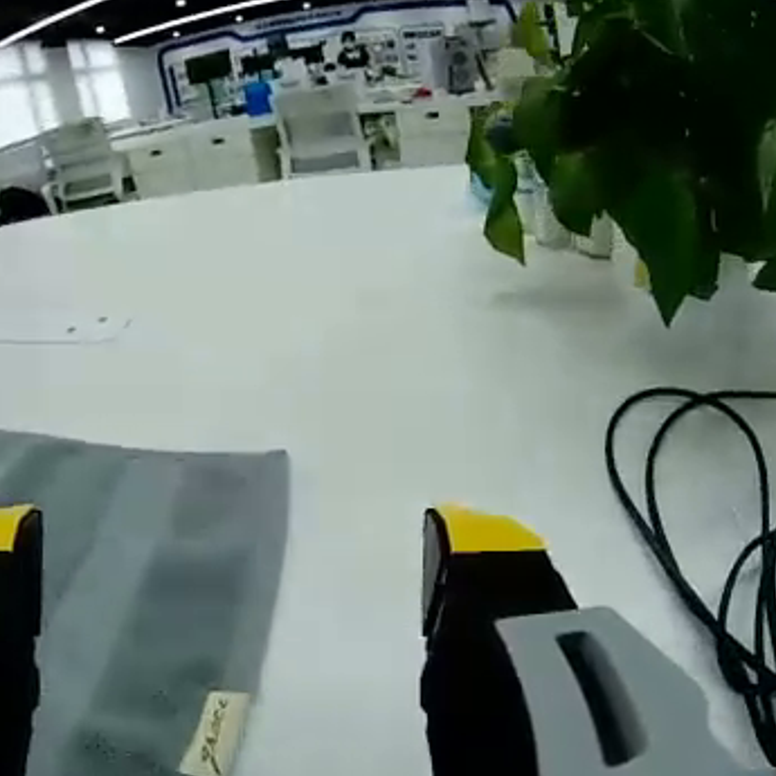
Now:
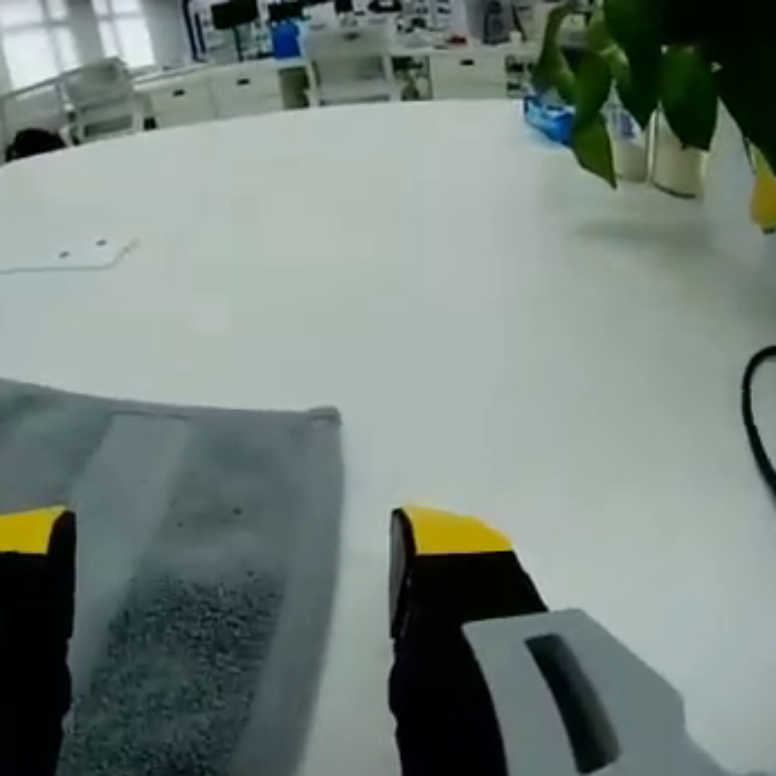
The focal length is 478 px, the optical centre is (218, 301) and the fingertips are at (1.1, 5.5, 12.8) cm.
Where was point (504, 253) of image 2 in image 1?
[427, 325]
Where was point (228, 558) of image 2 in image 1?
[196, 573]
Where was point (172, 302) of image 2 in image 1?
[164, 372]
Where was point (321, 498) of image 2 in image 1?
[272, 524]
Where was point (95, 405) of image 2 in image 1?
[109, 452]
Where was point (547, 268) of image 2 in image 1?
[466, 333]
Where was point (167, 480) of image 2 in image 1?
[162, 505]
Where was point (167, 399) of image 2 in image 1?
[163, 447]
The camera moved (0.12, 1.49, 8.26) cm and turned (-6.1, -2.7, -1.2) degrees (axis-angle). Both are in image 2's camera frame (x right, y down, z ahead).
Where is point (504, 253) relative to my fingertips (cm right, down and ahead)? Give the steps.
Same point in image 1: (427, 325)
Lens distortion: too large to triangulate
Depth by eye ≈ 25.5 cm
Right of the camera ≈ 17.6 cm
Down from the camera ≈ -3.0 cm
Offset = (right, down, depth) - fingertips = (17.6, -3.0, 25.5) - (1.1, 5.5, 12.8) = (16.5, -8.5, 12.7) cm
Is that point where the fingertips would close? no
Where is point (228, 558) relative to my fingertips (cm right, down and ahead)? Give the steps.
Same point in image 1: (196, 573)
Lens distortion: too large to triangulate
Depth by eye ≈ 13.4 cm
Right of the camera ≈ 0.3 cm
Down from the camera ≈ 8.1 cm
Offset = (right, down, depth) - fingertips = (0.3, 8.1, 13.4) - (1.1, 5.5, 12.8) = (-0.8, 2.6, 0.6) cm
Is that point where the fingertips would close? no
